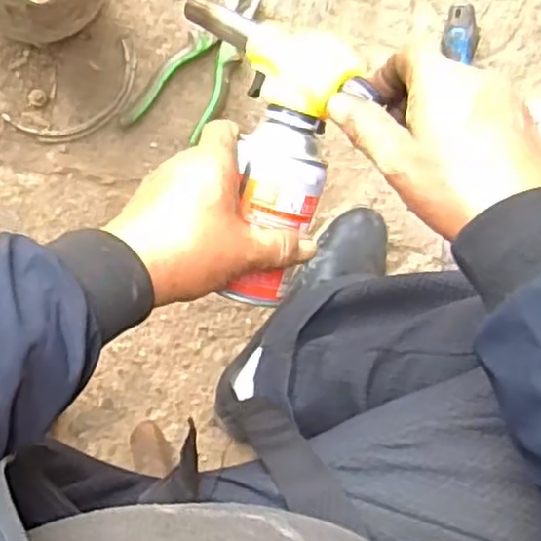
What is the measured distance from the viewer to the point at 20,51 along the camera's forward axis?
26.92 inches

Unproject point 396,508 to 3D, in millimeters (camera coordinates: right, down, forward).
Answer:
(71, 135, 421)

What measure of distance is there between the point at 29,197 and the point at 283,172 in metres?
0.35

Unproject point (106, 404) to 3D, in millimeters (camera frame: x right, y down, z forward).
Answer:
(-166, 133, 707)

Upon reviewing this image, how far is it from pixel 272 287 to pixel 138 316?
124 mm

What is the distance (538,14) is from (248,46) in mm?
479

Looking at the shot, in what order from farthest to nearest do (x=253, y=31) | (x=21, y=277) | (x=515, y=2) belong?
(x=515, y=2) → (x=253, y=31) → (x=21, y=277)

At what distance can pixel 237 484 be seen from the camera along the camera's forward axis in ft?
1.49

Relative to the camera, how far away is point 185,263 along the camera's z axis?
37.0cm

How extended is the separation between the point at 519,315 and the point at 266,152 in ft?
0.61

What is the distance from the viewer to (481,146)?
354mm

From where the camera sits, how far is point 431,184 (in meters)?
0.37

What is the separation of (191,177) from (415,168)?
4.98 inches

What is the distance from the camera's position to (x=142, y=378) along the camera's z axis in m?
0.72

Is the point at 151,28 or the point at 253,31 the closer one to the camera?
the point at 253,31

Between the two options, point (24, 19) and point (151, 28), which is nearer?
point (24, 19)

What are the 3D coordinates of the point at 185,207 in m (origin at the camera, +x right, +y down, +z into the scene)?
(-0.048, -0.036, 0.389)

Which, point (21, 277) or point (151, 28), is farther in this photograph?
point (151, 28)

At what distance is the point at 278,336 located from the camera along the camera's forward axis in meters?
0.61

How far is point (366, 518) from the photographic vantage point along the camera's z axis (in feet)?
1.38

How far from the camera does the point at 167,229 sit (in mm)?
377

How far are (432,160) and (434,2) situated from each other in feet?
1.59

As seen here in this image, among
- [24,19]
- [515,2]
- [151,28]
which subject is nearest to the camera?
[24,19]
